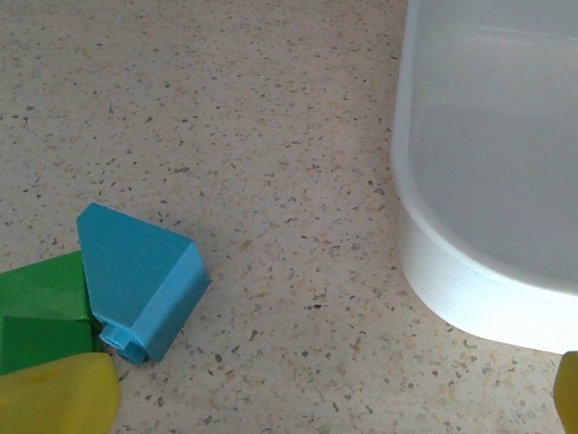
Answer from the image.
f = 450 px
right or left: to end up in the horizontal centre of the frame, which way does the white tray at pixel (508, 286) move?
a. left
b. right
a.
To bring the white tray at pixel (508, 286) to the light blue brick at pixel (139, 274), is the motion to the right or to the left in the image?
a. right
b. left
b.
Hey, can you tell whether the gripper is left or right of the green brick at pixel (32, 314) in this picture?
a. left
b. right
b.
